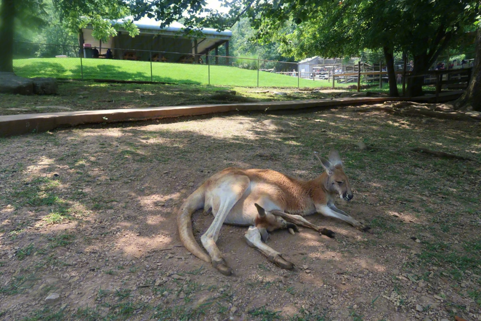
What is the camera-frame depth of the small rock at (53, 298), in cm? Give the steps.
Edge pixels: (44, 300), (59, 295)
Actual span across the line of sight: about 11.3 cm
Apparent span = sqrt((59 - 44)^2 + (300 - 295)^2) = 16 px
Focal length: about 340 px
Distance = focal length * actual span / apparent span = 340 * 11.3 / 16 = 240.1 cm
